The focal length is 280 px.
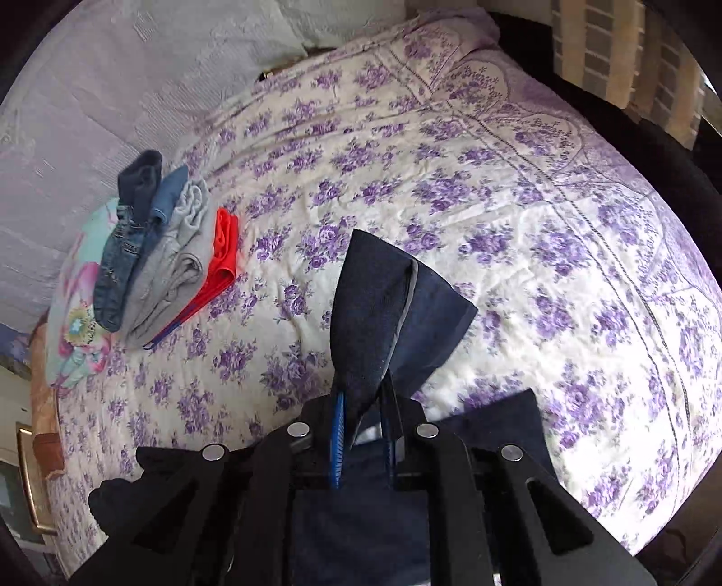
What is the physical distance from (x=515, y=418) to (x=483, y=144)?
1.213ft

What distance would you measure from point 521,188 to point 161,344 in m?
0.56

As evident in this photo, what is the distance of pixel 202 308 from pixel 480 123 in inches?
20.57

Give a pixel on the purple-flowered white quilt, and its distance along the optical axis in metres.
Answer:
[519,189], 0.282 metres

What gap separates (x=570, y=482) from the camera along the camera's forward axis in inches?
6.00

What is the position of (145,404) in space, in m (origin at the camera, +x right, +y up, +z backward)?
(-0.341, -0.153, -0.319)

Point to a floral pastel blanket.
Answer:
[77, 325]

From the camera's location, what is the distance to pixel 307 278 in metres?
0.32

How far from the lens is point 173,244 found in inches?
11.27

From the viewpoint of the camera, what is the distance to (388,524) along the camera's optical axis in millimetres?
182

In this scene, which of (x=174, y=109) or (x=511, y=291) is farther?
(x=174, y=109)

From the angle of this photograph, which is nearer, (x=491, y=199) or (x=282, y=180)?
(x=491, y=199)

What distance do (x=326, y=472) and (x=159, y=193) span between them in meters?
0.36

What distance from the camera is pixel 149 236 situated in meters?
0.26

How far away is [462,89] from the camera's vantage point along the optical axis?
383mm

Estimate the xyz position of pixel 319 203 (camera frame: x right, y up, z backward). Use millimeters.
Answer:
(-59, 141, -356)

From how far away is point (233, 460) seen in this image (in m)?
0.06

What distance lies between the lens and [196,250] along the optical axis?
0.962ft

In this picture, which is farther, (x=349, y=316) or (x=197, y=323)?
(x=197, y=323)
